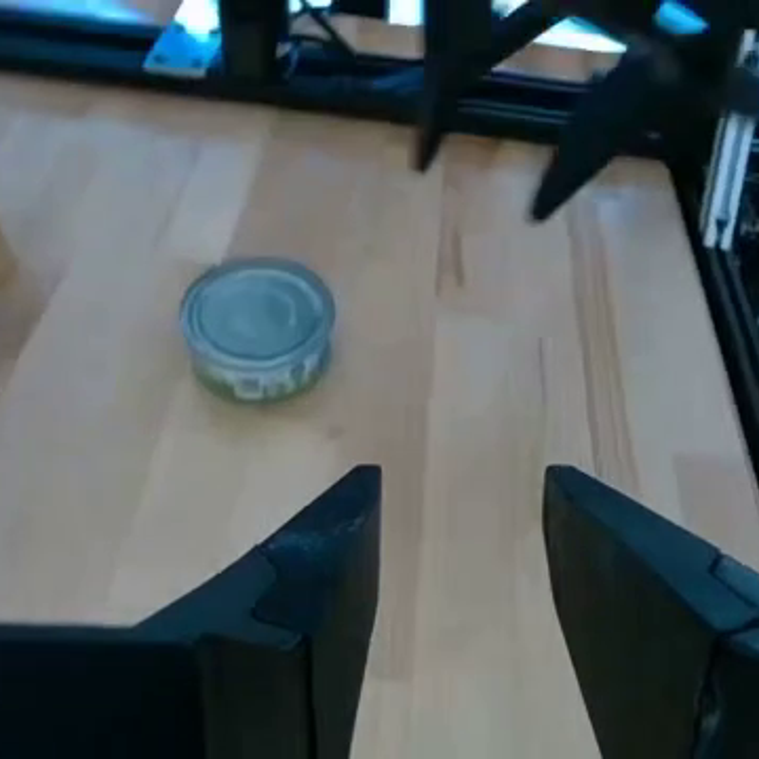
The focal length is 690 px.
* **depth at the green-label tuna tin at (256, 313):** 0.38 meters.
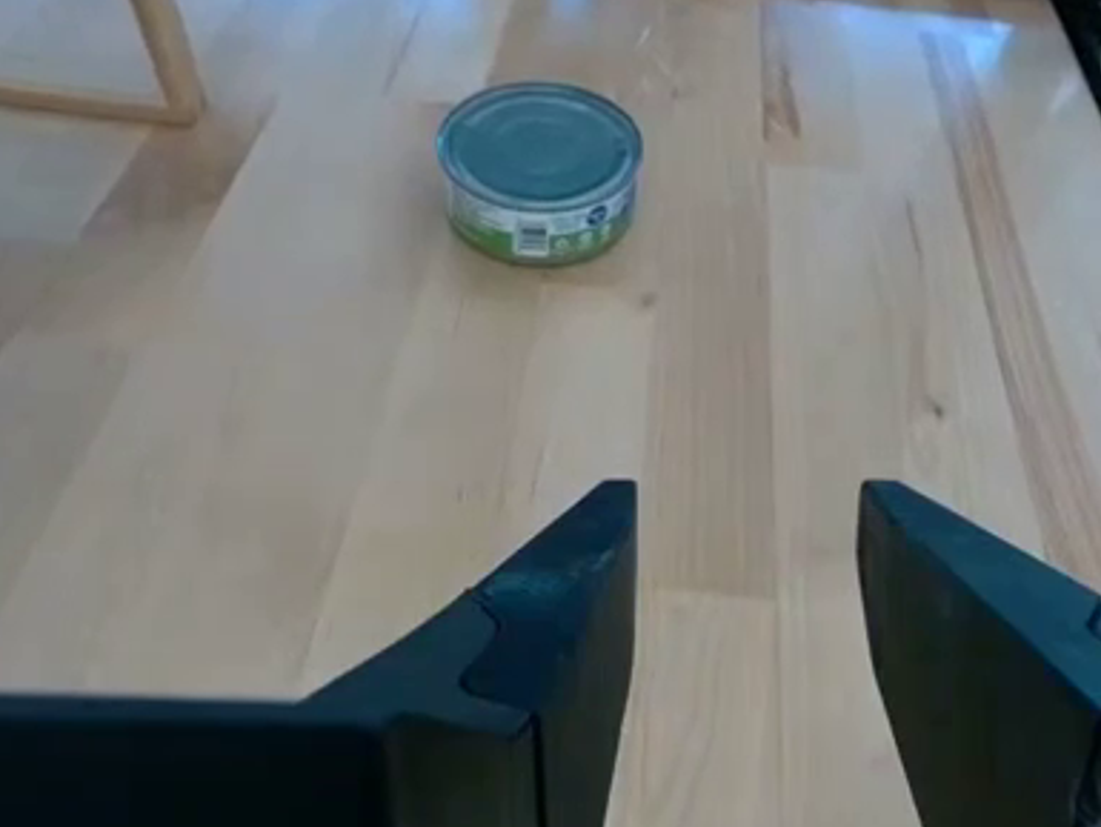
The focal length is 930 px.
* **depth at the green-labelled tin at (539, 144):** 0.38 meters.
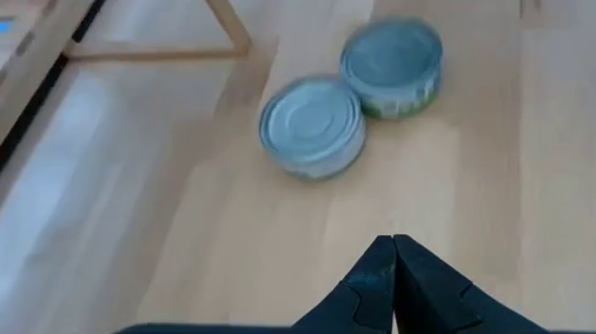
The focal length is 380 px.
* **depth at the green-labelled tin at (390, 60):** 0.31 meters.
